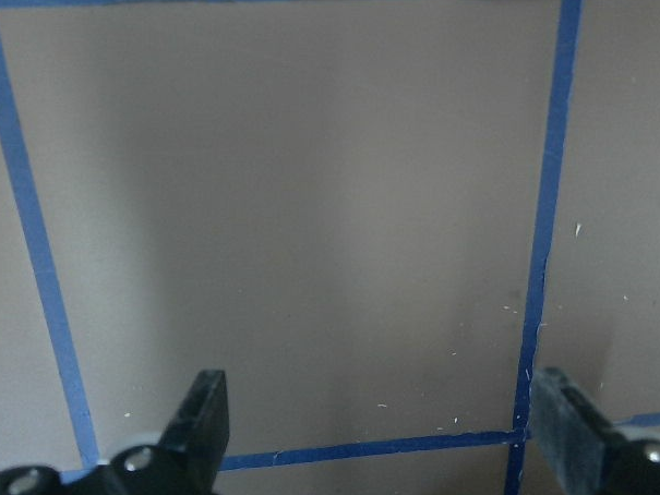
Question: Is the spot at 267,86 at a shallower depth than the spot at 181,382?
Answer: Yes.

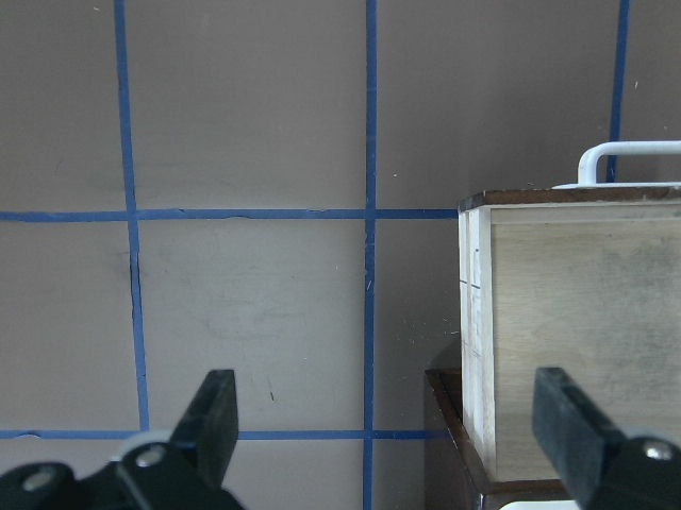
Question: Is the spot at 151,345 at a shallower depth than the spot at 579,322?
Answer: No.

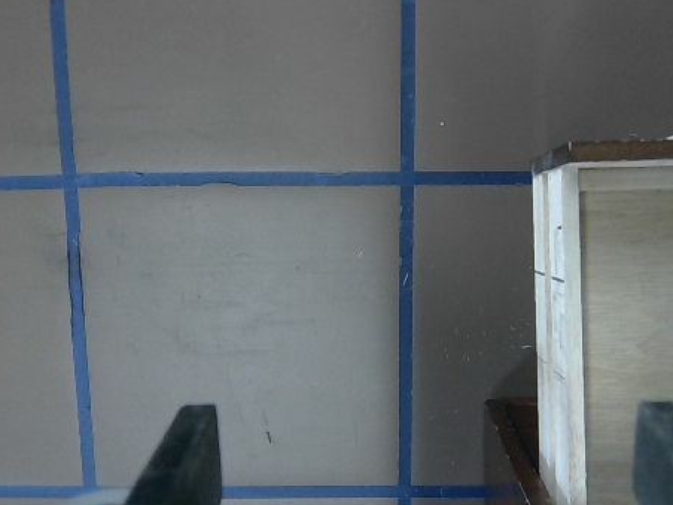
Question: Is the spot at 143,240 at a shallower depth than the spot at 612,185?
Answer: No.

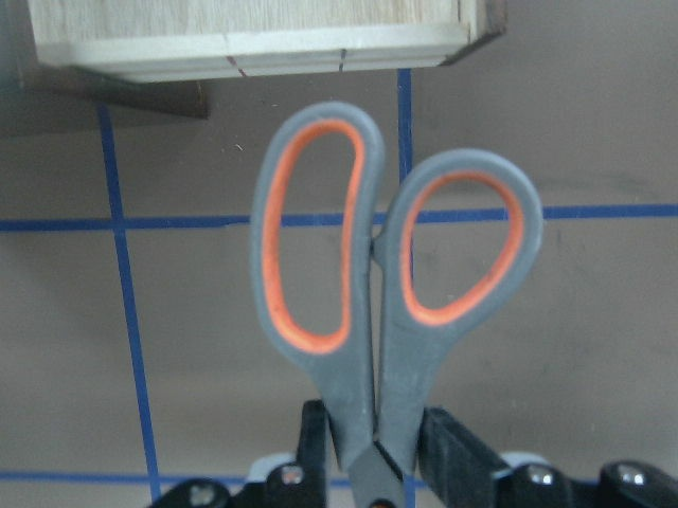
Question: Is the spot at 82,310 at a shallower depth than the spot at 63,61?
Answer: No.

